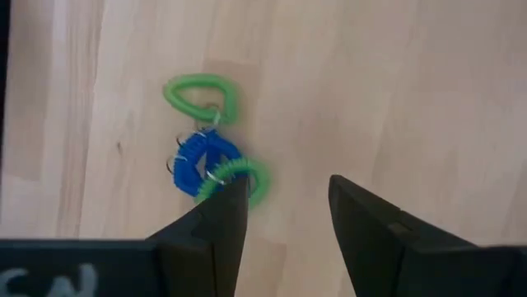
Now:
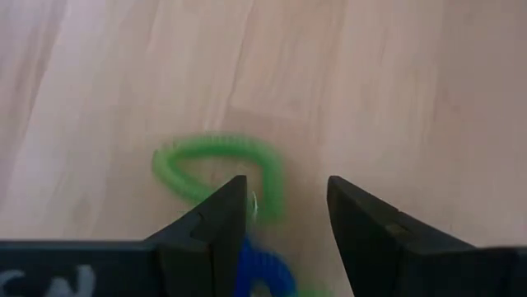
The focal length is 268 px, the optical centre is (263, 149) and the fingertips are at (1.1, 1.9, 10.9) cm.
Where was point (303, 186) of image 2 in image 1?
[249, 107]
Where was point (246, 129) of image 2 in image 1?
[216, 71]
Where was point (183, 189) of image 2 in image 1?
[181, 107]
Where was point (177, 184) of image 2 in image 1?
[179, 105]
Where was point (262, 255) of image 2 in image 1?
[223, 144]
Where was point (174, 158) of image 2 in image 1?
[175, 89]
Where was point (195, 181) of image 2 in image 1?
[188, 103]
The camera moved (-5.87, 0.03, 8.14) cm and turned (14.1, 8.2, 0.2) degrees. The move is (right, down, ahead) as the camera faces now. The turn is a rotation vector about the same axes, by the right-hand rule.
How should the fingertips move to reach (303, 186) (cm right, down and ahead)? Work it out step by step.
Match in image 1: (249, 107)
Lens distortion: small
Corrected for the turn = (249, 107) rotated by (-14.1, -8.2, -0.2) degrees = (210, 173)
Disparity in x = 210 - 303 = -93 px
Pixels from centre = 210 - 263 = -53 px
Depth = (focal length · move right - pixels from centre · move ahead) / disparity = (268 · (-5.87) - (-53) · 8.14) / (-93) = (-1573.16 - (-431.42)) / (-93) = -1141.74 / (-93) = 12.3 cm
Right of the camera = (x - centre x) · depth / focal length = (303 - 263) · 12.3 / 268 = 1.8 cm
Down from the camera = (y - centre y) · depth / focal length = (186 - 149) · 12.3 / 268 = 1.7 cm
From the fingertips = (right, down, depth) - fingertips = (1.8, 1.7, 12.3) - (1.1, 1.9, 10.9) = (0.7, -0.2, 1.4) cm
Between the fingers? maybe
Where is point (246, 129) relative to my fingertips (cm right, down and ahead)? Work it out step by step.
Match in image 1: (216, 71)
Lens distortion: small
Corrected for the turn = (216, 71) rotated by (-14.1, -8.2, -0.2) degrees = (178, 138)
Disparity in x = 178 - 246 = -68 px
Pixels from centre = 178 - 263 = -85 px
Depth = (focal length · move right - pixels from centre · move ahead) / disparity = (268 · (-5.87) - (-85) · 8.14) / (-68) = (-1573.16 - (-691.9)) / (-68) = -881.26 / (-68) = 13.0 cm
Right of the camera = (x - centre x) · depth / focal length = (246 - 263) · 13.0 / 268 = -0.8 cm
Down from the camera = (y - centre y) · depth / focal length = (129 - 149) · 13.0 / 268 = -1.0 cm
From the fingertips = (right, down, depth) - fingertips = (-0.8, -1.0, 13.0) - (1.1, 1.9, 10.9) = (-1.9, -2.9, 2.1) cm
Between the fingers? no
